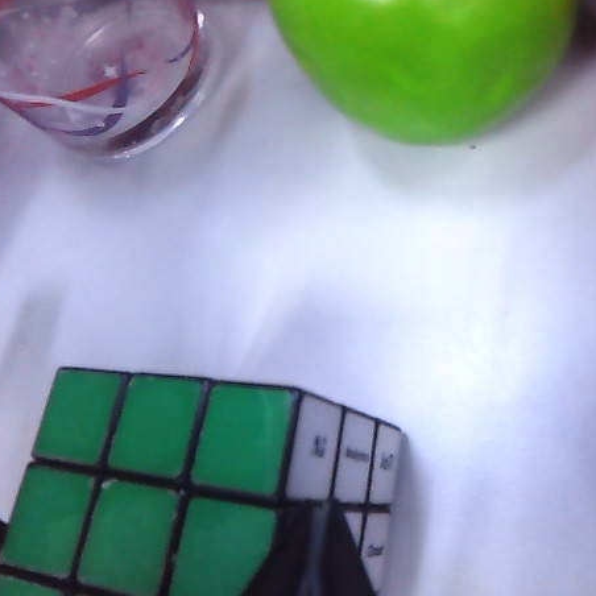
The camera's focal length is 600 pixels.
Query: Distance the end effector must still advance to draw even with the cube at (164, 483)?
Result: 0.7 centimetres.
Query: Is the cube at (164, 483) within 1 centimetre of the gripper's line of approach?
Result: No.
